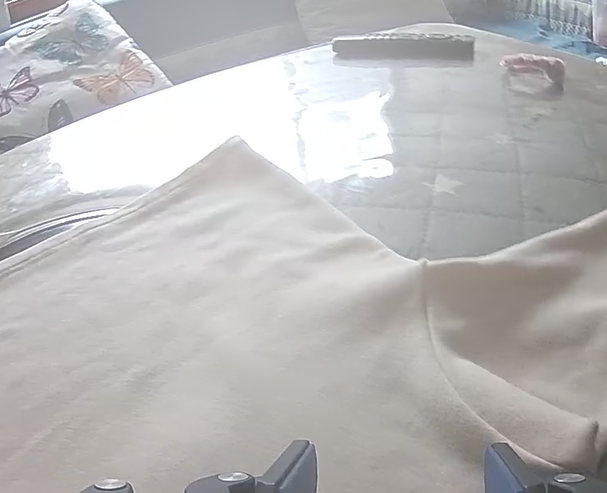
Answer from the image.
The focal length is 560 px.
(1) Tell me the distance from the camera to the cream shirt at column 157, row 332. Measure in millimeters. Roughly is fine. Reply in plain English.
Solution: Measured from the camera, the cream shirt at column 157, row 332 is 252 millimeters away.
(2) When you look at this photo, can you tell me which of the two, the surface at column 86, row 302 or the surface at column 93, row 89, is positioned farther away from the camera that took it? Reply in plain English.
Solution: Of the surface at column 86, row 302 and the surface at column 93, row 89, the more remote from the camera is the surface at column 93, row 89.
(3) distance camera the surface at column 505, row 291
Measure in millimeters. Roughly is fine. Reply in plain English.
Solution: The distance between the lens and the surface at column 505, row 291 is 223 millimeters.
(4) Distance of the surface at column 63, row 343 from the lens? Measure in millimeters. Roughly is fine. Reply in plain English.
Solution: The estimated depth of the surface at column 63, row 343 from the camera is 256 millimeters.
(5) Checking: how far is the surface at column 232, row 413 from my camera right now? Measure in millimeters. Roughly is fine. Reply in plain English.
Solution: The distance from the camera to the surface at column 232, row 413 is 201 millimeters.
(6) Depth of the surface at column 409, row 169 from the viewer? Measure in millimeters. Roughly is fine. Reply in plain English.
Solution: The distance between the lens and the surface at column 409, row 169 is 354 millimeters.
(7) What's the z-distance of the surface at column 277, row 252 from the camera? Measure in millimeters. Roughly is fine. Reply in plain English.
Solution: The surface at column 277, row 252 appears at a camera distance of 286 millimeters.
